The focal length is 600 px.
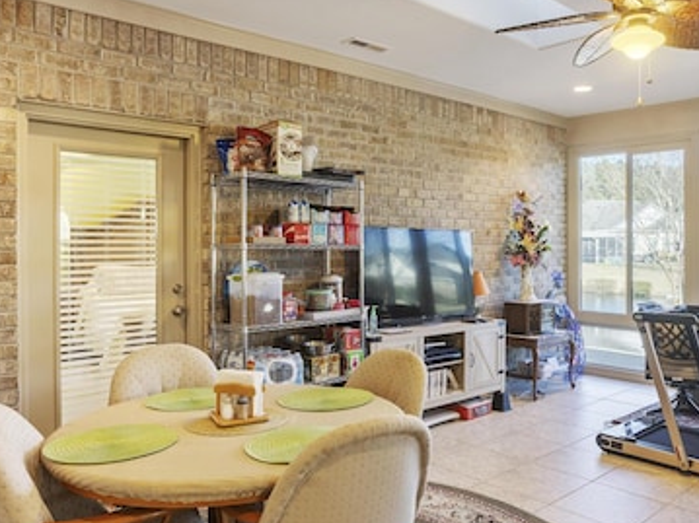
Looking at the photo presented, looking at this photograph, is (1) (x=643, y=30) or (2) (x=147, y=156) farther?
(2) (x=147, y=156)

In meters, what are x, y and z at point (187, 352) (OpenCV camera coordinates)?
(-0.76, 0.44, 3.04)

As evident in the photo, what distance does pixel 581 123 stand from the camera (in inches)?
244

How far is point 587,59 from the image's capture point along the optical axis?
3.06m

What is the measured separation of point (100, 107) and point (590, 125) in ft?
15.6

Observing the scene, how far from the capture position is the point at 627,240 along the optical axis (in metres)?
5.87

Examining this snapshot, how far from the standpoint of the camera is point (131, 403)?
2.56 meters

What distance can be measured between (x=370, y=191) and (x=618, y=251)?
2.96m

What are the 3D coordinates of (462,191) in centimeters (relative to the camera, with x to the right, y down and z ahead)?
(103, -63, 531)

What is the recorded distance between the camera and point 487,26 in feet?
12.1

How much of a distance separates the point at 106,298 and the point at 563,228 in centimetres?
463

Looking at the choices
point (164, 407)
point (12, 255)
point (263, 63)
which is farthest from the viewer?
point (263, 63)

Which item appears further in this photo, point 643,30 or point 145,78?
point 145,78

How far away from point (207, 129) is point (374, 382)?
1.99 metres

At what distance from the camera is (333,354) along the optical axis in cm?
408

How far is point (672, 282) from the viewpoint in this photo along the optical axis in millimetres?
5526

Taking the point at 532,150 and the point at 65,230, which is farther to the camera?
the point at 532,150

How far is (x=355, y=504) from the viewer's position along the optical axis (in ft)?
5.35

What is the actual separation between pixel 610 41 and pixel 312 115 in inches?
85.4

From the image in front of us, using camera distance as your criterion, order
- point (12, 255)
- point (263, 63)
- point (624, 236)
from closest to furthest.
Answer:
point (12, 255), point (263, 63), point (624, 236)

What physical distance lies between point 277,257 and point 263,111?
977 millimetres

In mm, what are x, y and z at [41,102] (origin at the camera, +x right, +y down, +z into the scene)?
(-1557, -826, 3306)

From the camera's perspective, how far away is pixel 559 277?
6.02 meters
